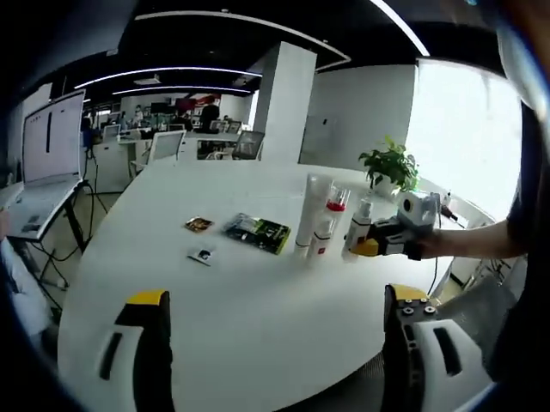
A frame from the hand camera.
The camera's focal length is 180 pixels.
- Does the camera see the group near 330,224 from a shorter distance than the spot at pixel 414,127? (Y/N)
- Y
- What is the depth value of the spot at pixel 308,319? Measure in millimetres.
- About 246 mm
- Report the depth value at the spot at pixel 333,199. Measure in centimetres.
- About 35 cm
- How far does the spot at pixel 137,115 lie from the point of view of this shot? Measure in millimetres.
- About 3621 mm
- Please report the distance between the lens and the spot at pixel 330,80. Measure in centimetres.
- About 299 cm
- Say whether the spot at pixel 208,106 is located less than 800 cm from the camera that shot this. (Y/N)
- Y
